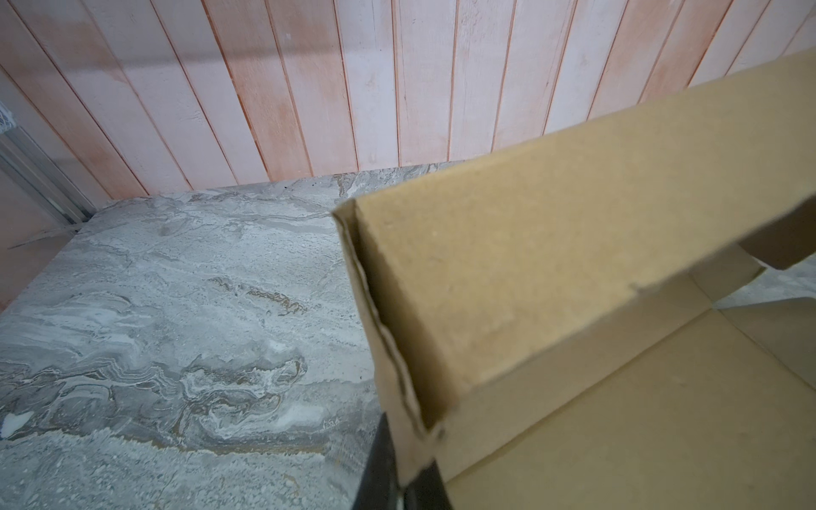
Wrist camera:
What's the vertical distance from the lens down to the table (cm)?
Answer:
23
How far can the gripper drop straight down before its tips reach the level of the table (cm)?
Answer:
12
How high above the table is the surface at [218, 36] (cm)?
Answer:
17
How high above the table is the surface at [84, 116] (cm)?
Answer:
10
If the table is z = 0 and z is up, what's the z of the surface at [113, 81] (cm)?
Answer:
14
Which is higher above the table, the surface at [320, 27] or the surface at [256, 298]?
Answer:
surface at [320, 27]
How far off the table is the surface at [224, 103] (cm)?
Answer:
10
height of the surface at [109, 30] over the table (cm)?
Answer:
18
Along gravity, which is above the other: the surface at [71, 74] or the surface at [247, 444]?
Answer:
surface at [71, 74]
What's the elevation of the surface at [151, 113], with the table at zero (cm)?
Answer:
10
